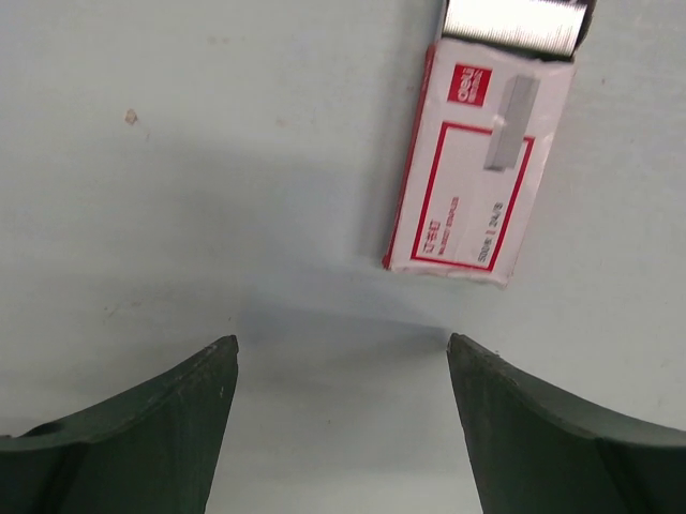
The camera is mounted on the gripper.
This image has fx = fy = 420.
Operator: Pixel (90, 462) is how far from the camera? Answer in a sentence.
Robot: Pixel (90, 462) appears at a camera distance of 6.1 cm.
Operator: Pixel (528, 447) is how far from the camera? Answer in a sentence.
Robot: Pixel (528, 447) appears at a camera distance of 8.3 cm.
Operator: Pixel (44, 339) is how far from the camera? Answer in a sentence.
Robot: Pixel (44, 339) appears at a camera distance of 16.2 cm.
Operator: Pixel (662, 328) is how far from the camera? Answer in a sentence.
Robot: Pixel (662, 328) appears at a camera distance of 15.2 cm.
